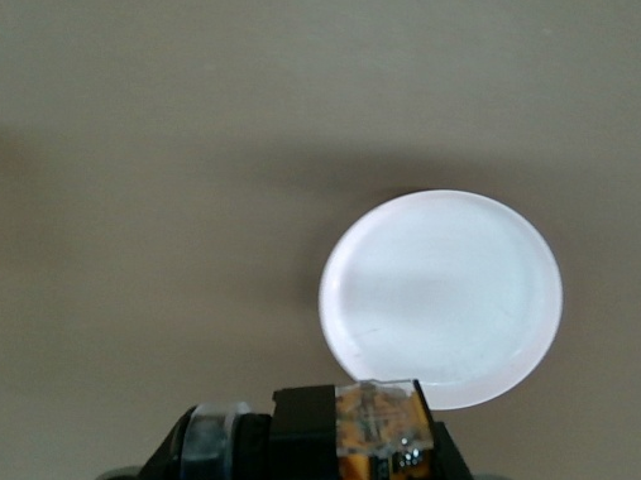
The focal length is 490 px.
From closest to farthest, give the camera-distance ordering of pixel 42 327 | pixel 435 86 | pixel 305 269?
pixel 435 86 → pixel 305 269 → pixel 42 327

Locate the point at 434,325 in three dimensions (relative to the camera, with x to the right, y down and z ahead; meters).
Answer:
(0.094, 0.070, 0.395)

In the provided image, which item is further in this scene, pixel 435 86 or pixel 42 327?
pixel 42 327

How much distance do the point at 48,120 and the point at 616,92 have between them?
426 mm

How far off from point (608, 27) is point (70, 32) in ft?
1.26

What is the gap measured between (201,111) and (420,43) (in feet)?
0.55

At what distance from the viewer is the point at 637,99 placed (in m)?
0.33

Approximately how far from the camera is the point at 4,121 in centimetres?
40.8

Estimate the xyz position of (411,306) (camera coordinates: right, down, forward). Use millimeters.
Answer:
(74, 54, 393)

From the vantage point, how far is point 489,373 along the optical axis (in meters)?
0.39

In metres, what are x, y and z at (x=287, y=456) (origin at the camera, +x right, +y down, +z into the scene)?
(-0.008, 0.052, 0.116)

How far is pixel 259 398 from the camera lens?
0.44 m

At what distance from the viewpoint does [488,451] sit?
0.42 m

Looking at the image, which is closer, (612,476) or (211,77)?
(211,77)

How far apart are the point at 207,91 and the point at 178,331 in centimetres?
20.5

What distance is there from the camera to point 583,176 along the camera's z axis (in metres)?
0.35

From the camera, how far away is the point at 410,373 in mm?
408

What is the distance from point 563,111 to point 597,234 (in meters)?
0.10

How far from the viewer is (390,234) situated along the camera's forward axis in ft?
1.24

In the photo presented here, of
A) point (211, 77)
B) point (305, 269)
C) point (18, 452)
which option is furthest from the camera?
point (18, 452)

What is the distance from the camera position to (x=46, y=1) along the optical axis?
37.8cm

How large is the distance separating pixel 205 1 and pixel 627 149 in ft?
1.05
